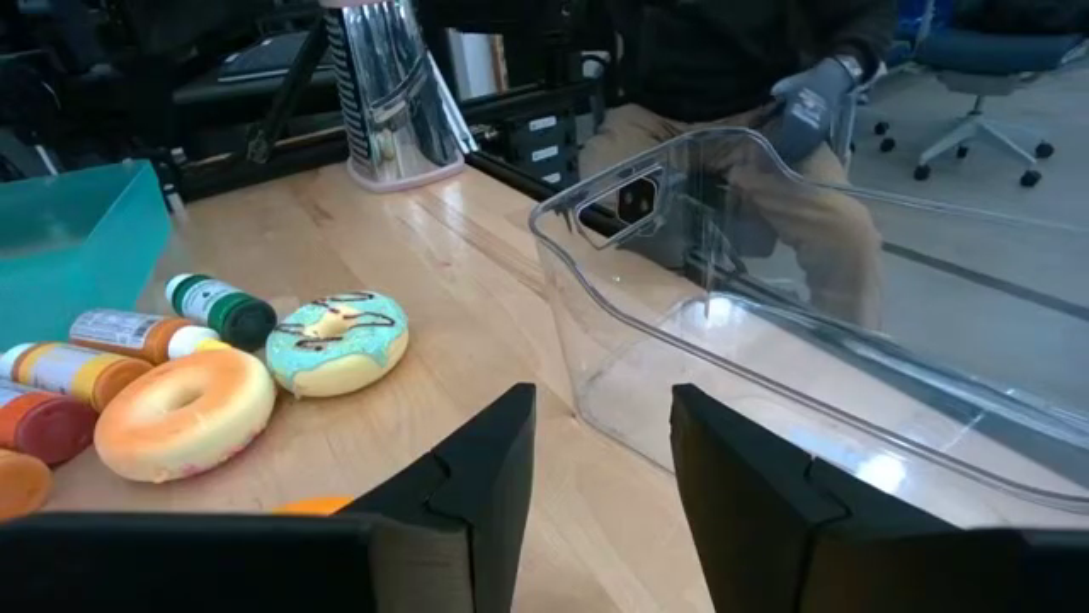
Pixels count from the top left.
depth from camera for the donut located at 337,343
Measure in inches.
12.6 in.

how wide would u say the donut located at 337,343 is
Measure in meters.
0.079 m.

